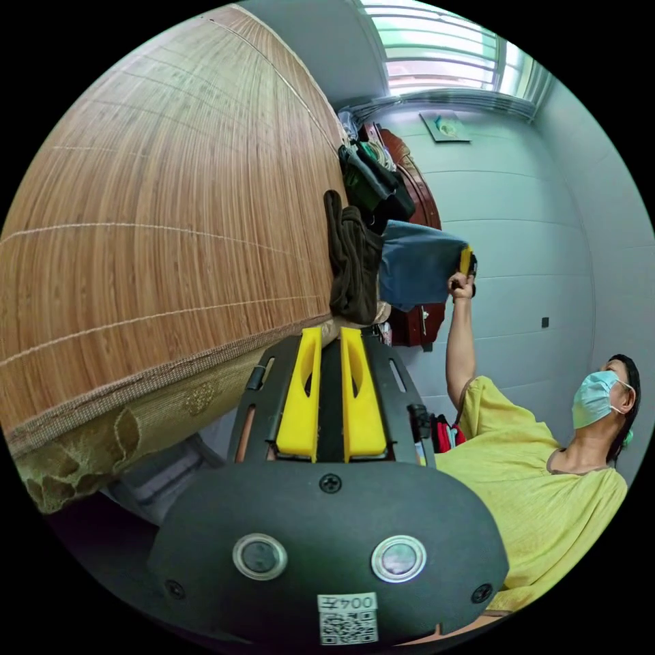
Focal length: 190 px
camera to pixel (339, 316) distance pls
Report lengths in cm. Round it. around 56cm
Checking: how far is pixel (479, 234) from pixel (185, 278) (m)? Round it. around 2.14m
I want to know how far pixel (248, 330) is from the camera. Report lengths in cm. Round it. around 23cm
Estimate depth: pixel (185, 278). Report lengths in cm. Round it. around 15cm
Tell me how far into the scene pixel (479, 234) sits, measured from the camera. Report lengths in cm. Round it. around 135cm
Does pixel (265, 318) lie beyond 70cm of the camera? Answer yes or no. no
